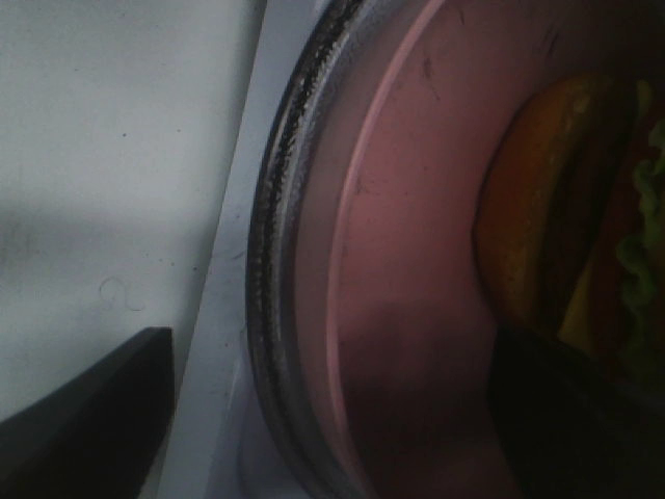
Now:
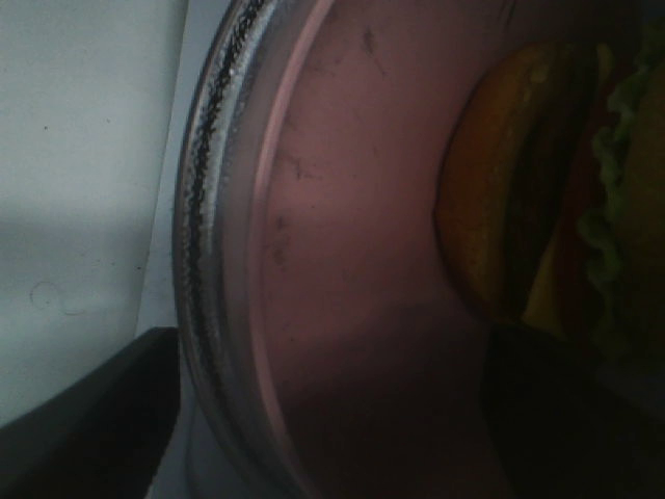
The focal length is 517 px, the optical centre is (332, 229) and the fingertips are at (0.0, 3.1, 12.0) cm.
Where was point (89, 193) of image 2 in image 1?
[158, 197]
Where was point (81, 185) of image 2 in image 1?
[151, 189]
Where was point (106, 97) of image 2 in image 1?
[178, 108]
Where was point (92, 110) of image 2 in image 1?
[165, 120]
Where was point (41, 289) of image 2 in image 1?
[108, 284]
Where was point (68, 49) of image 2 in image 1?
[146, 62]
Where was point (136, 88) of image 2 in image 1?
[205, 101]
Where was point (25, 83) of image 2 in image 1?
[108, 92]
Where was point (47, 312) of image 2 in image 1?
[112, 307]
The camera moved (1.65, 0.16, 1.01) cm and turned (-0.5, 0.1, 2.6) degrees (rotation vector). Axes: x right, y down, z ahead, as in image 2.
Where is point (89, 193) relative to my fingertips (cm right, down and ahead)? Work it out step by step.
Match in image 1: (158, 197)
Lens distortion: small
Without the rotation = (158, 197) rotated by (0.5, -0.1, -2.6) degrees = (156, 200)
Parallax in x = 156 - 89 = 67 px
Pixels from centre = 156 - 332 = -176 px
Depth = (focal length · move right - pixels from centre · move ahead) / parallax = (517 · 1.65 - (-176) · 1.01) / 67 = (853.05 - (-177.76)) / 67 = 1030.81 / 67 = 15.4 cm
Right of the camera ≈ -7.1 cm
Down from the camera ≈ -1.0 cm
Offset = (right, down, depth) - fingertips = (-7.1, -1.0, 15.4) - (0.0, 3.1, 12.0) = (-7.1, -4.1, 3.4) cm
Between the fingers? no
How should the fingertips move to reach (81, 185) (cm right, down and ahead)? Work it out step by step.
Match in image 1: (151, 189)
Lens distortion: small
Without the rotation = (151, 189) rotated by (0.5, -0.1, -2.6) degrees = (148, 193)
Parallax in x = 148 - 81 = 67 px
Pixels from centre = 148 - 332 = -184 px
Depth = (focal length · move right - pixels from centre · move ahead) / parallax = (517 · 1.65 - (-184) · 1.01) / 67 = (853.05 - (-185.84)) / 67 = 1038.89 / 67 = 15.5 cm
Right of the camera = (x - centre x) · depth / focal length = (81 - 332) · 15.5 / 517 = -7.5 cm
Down from the camera = (y - centre y) · depth / focal length = (185 - 229) · 15.5 / 517 = -1.3 cm
Offset = (right, down, depth) - fingertips = (-7.5, -1.3, 15.5) - (0.0, 3.1, 12.0) = (-7.5, -4.4, 3.5) cm
Between the fingers? no
